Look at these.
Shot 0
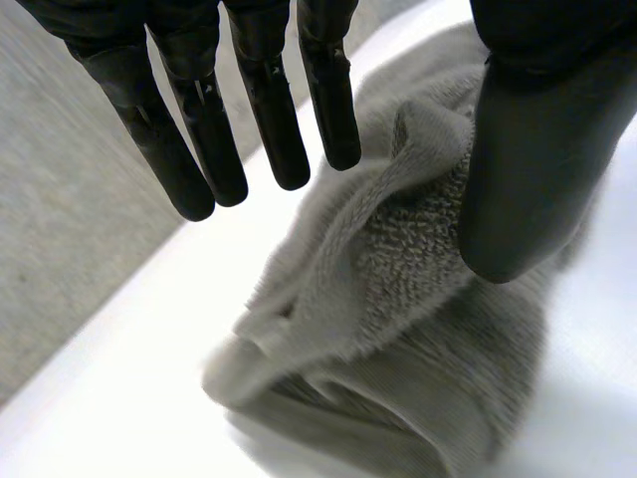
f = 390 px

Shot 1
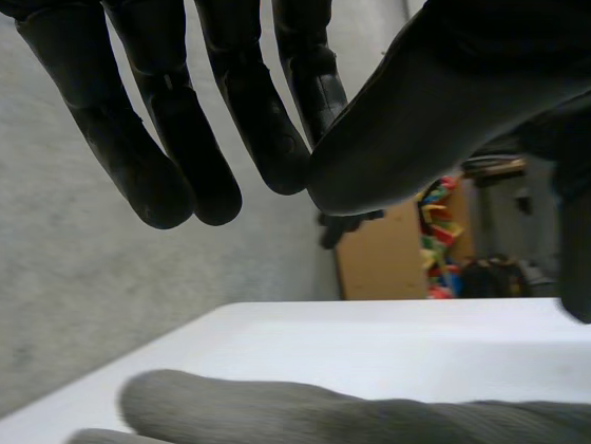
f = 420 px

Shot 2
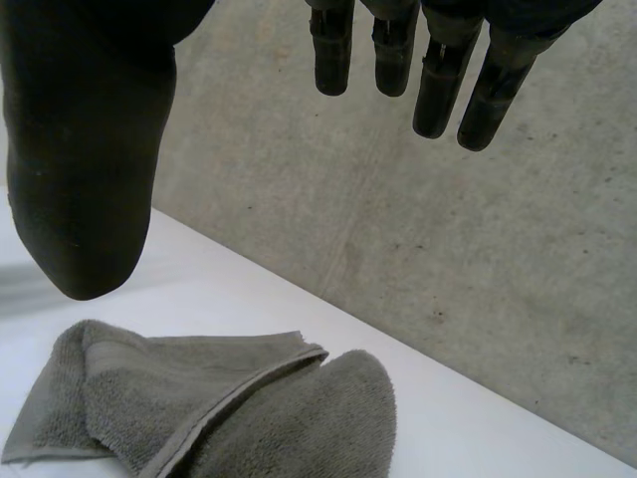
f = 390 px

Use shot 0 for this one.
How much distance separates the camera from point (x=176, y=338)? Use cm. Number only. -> 35.7
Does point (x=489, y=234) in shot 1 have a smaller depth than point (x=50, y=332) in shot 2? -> no
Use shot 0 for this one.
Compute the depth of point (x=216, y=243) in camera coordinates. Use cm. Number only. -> 47.0
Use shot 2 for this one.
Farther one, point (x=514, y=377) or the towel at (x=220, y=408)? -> point (x=514, y=377)
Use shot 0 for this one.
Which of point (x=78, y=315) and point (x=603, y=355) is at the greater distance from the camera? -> point (x=78, y=315)
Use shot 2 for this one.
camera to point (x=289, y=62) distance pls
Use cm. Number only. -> 76.0
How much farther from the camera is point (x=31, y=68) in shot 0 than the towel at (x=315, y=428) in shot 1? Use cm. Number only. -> 23.5
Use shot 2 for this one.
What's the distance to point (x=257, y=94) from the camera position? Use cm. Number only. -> 79.2
